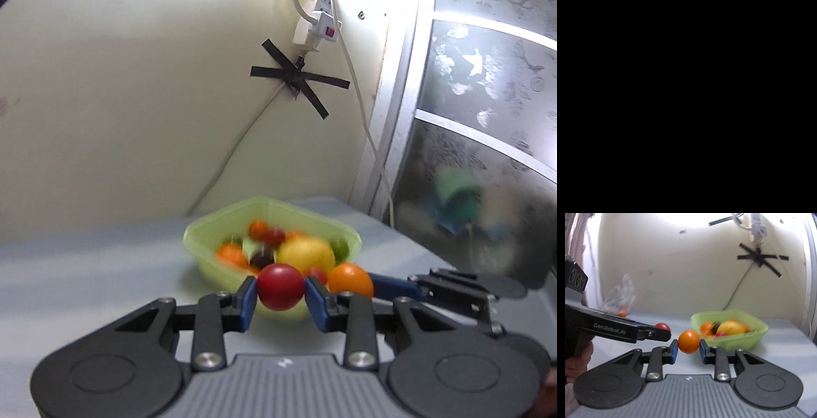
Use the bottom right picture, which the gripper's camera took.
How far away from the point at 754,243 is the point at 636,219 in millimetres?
633

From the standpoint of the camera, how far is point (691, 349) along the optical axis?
0.421ft

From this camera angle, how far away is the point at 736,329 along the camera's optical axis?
0.22m

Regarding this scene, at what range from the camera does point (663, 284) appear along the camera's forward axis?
0.53m

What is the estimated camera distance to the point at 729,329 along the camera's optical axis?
223 mm

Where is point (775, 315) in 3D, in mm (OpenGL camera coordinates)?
(358, -2, -390)

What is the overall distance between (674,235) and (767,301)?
484 mm

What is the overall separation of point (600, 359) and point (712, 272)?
476mm

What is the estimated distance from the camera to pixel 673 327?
0.41 metres

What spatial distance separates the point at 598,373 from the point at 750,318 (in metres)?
0.34

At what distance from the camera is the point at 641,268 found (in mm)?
545

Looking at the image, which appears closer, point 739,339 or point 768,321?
point 739,339

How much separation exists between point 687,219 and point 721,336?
499 millimetres

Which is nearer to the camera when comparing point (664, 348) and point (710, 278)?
point (664, 348)

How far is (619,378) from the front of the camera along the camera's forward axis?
4.9 centimetres

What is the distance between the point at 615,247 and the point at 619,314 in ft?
1.48

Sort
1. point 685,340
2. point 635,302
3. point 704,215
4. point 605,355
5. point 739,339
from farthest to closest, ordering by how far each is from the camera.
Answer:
1. point 635,302
2. point 704,215
3. point 605,355
4. point 739,339
5. point 685,340

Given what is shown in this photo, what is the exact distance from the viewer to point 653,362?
0.07m

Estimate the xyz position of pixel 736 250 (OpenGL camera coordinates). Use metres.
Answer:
(0.183, 0.248, -0.374)

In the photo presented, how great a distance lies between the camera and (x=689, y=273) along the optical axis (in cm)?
47.3

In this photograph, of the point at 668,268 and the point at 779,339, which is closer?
the point at 779,339

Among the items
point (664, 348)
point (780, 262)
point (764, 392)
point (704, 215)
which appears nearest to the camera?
point (764, 392)

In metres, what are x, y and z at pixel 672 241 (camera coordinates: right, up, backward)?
(-0.072, 0.328, -0.449)
